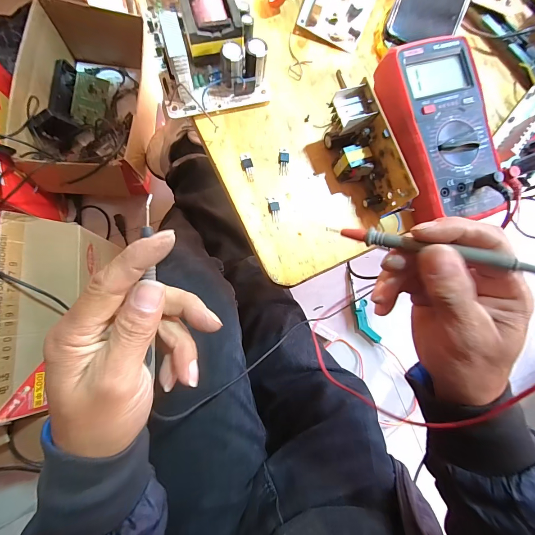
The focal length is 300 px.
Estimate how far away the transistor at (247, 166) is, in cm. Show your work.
Edge pixels: (244, 154), (250, 182)
Physical size ≈ 3.0 cm
Apparent size = √((250 − 244)² + (182 − 154)²) = 29 px
Distance from the camera = focal length × physical size / apparent size = 300 × 3.0 / 29 = 31.0 cm
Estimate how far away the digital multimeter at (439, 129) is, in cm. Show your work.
Edge pixels: (418, 40), (469, 218)
Physical size ≈ 18.2 cm
Apparent size = √((469 − 418)² + (218 − 40)²) = 185 px
Distance from the camera = focal length × physical size / apparent size = 300 × 18.2 / 185 = 29.5 cm
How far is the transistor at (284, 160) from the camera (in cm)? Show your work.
Edge pixels: (283, 149), (283, 175)
Physical size ≈ 2.7 cm
Apparent size = 175 − 149 = 26 px
Distance from the camera = focal length × physical size / apparent size = 300 × 2.7 / 26 = 31.2 cm
